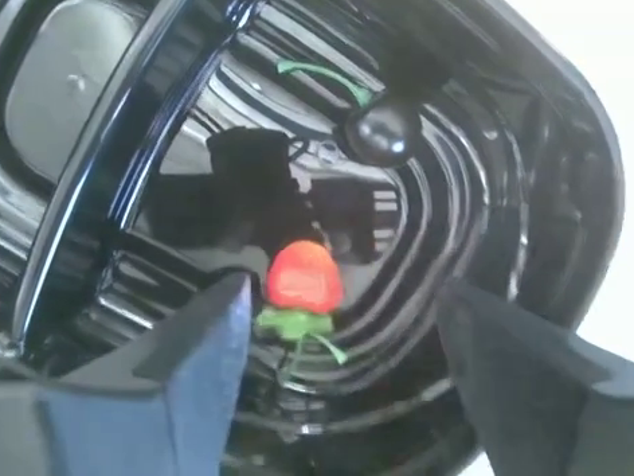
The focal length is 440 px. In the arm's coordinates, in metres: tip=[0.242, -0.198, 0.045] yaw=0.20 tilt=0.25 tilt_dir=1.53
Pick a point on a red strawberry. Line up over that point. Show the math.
Red strawberry: at (304, 277)
Going straight down, the gripper lands at: (328, 273)
Error right in the image ≈ -0.008 m
Error up in the image ≈ -0.001 m
Image right, in the arm's axes = (cos(yaw), sin(yaw)) = (cos(0.20), sin(0.20)) = (0.980, 0.199)
Image up, in the arm's axes = (-sin(yaw), cos(yaw)) = (-0.199, 0.980)
Move = error right × image right + error up × image up = -0.008 × (0.980, 0.199) + (-0.001) × (-0.199, 0.980) = (-0.008, -0.003) m
Target = tip + move = (0.242, -0.198) + (-0.008, -0.003) = (0.234, -0.201) m
Distance to move = √((-0.008)² + (-0.003)²) = 0.009 m
Lined up already (within 0.02 m)? 0.009 < 0.02, so yes
